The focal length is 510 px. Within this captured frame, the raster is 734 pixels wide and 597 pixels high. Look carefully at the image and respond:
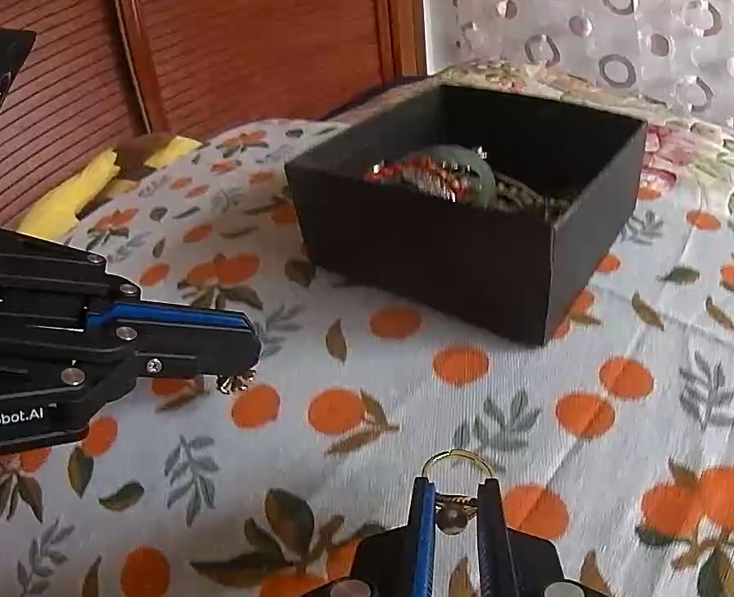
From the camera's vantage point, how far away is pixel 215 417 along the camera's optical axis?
0.187 m

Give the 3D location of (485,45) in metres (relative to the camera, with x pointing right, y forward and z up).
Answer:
(0.479, 2.033, 1.155)

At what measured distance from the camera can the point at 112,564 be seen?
143mm

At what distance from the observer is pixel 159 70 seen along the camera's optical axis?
827 mm

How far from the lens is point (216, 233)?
0.990 ft

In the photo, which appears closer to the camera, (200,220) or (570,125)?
(570,125)

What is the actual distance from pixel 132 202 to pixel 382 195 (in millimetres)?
280

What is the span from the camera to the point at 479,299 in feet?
0.614

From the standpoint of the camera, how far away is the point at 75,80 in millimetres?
734

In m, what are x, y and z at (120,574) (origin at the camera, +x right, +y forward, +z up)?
(-0.089, 0.140, -0.088)

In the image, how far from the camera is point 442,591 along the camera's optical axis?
4.77 inches

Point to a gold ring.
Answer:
(456, 466)

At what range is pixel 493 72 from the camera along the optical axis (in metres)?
1.268

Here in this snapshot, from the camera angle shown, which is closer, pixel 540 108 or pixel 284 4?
pixel 540 108

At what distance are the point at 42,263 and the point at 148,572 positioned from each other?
0.112 metres

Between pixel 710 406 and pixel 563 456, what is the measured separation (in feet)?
0.203

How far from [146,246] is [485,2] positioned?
2132mm

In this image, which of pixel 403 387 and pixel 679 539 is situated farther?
pixel 403 387
